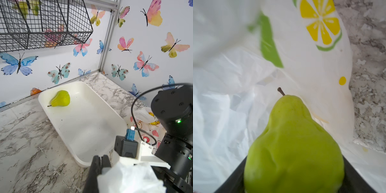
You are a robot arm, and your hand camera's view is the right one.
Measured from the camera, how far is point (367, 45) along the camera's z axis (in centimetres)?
18.9

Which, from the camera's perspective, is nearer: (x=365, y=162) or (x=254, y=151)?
(x=254, y=151)

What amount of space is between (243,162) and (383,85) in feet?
0.703

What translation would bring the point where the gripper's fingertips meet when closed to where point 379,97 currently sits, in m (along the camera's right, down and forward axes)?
(0.145, -0.049, 0.078)

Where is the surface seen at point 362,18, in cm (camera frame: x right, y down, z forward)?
(13.6, -13.6, 19.8)

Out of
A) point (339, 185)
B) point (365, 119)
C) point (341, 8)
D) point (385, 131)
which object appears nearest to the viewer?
point (339, 185)

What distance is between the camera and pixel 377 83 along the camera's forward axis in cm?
17.6

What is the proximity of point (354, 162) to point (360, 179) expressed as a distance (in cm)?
16.9

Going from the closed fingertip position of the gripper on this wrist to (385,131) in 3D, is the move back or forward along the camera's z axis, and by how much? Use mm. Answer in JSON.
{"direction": "forward", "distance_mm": 71}

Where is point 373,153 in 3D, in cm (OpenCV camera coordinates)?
(13.9, 8.8, 17.7)

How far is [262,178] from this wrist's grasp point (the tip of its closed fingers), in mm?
42

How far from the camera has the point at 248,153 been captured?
0.233 ft

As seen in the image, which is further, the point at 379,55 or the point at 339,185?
the point at 379,55

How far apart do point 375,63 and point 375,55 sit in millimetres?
14

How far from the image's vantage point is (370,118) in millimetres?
182

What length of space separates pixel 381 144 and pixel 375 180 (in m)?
0.056

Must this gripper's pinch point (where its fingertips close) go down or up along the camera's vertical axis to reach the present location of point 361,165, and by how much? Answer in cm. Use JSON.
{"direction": "down", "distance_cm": 6.3}

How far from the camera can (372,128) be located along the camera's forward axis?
0.586ft

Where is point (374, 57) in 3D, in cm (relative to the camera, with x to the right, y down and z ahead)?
(14.5, -6.2, 18.1)

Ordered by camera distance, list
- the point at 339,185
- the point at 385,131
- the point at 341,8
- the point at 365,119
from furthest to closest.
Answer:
the point at 341,8, the point at 365,119, the point at 385,131, the point at 339,185

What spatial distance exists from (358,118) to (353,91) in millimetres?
46

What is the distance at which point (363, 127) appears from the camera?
190 mm

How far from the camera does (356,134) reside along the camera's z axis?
197mm

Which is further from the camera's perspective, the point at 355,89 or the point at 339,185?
the point at 355,89

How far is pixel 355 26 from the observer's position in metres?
0.206

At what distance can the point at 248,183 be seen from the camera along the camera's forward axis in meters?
0.062

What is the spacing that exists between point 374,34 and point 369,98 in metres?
0.104
